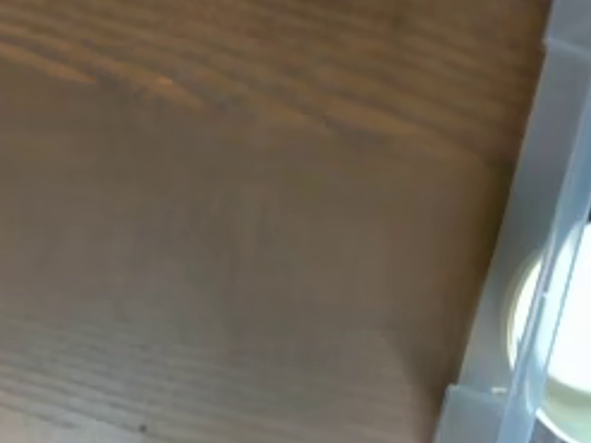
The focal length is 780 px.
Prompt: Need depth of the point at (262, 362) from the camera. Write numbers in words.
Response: Forty-three centimetres

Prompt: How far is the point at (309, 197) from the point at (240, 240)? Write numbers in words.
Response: Five centimetres

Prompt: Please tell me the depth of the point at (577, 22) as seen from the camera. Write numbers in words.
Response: Thirty-nine centimetres

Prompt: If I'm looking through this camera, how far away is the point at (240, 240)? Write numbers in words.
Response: Forty-three centimetres

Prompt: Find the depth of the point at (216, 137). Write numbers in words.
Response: Forty-three centimetres

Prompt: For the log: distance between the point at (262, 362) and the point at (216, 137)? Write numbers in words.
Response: Thirteen centimetres

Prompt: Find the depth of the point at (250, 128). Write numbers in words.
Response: Forty-three centimetres

